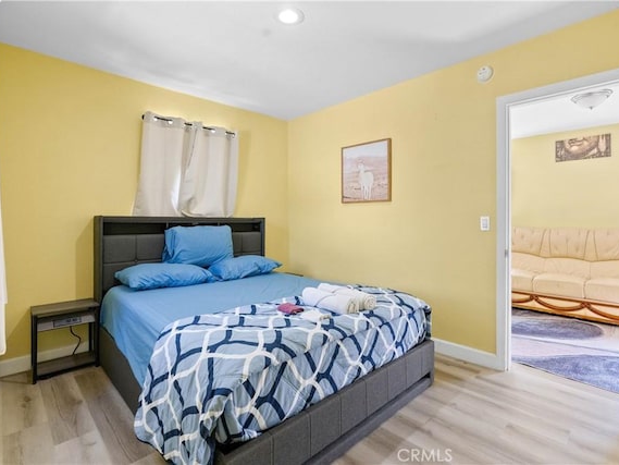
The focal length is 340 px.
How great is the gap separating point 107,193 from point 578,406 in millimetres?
3954

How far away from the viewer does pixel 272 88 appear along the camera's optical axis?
11.2 ft

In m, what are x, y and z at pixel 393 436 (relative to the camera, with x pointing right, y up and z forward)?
(0.47, -1.13, 1.87)

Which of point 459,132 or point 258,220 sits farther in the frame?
point 258,220

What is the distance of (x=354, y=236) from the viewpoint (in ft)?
12.2

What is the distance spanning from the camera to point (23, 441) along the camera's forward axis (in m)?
1.87

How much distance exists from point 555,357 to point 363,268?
1.85 metres

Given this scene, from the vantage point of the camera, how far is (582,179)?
4.53 meters

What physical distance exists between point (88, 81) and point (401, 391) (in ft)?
11.5

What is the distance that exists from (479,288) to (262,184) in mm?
2704

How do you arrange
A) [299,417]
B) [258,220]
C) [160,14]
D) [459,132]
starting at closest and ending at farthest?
[299,417] < [160,14] < [459,132] < [258,220]

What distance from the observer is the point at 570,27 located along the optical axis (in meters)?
2.28

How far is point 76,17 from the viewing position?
7.52ft

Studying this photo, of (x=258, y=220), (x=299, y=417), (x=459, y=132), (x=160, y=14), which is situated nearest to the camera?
(x=299, y=417)

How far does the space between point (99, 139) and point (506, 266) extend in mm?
3581

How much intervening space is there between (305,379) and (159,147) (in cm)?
272

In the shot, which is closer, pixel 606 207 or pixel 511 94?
pixel 511 94

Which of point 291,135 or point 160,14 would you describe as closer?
point 160,14

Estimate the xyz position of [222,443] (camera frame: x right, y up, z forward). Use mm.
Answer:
(-335, -816, 1325)

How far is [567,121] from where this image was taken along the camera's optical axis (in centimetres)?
432

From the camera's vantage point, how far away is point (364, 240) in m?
3.61

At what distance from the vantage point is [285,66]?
294cm

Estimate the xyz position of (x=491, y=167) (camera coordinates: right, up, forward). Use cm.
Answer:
(145, 52, 265)
